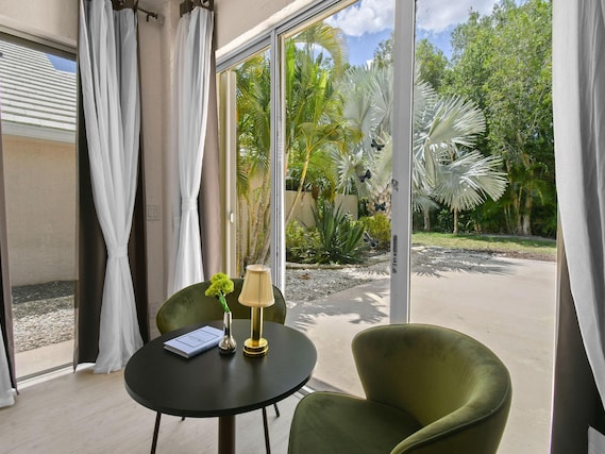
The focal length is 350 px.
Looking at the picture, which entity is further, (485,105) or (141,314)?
(141,314)

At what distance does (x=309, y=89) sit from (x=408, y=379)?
176 cm

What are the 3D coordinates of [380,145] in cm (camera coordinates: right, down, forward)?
(42, -44, 191)

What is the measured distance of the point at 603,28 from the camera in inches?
39.2

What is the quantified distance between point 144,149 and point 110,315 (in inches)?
51.9

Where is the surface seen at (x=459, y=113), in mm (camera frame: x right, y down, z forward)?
(713, -516, 1610)

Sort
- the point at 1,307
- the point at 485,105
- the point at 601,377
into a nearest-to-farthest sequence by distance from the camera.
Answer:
the point at 601,377 < the point at 485,105 < the point at 1,307

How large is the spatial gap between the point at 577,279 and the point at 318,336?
1.56 metres

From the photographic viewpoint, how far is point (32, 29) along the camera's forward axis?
234 centimetres

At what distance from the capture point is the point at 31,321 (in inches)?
99.6

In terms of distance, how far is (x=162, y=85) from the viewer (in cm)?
298

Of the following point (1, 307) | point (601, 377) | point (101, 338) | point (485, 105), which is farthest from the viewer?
point (101, 338)

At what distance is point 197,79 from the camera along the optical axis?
2.63 m

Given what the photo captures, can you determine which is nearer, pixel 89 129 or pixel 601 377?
pixel 601 377

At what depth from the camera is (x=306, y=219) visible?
2.32 metres

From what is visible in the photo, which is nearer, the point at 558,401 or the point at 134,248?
the point at 558,401

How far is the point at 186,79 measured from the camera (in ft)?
8.74

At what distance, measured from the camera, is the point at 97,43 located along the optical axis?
2.46m

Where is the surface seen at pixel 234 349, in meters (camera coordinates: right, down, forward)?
(-0.28, 0.51, 1.46)

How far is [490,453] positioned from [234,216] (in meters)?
2.39

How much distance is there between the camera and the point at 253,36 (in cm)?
256

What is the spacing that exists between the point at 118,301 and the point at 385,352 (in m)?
2.02

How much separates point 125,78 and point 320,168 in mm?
1657
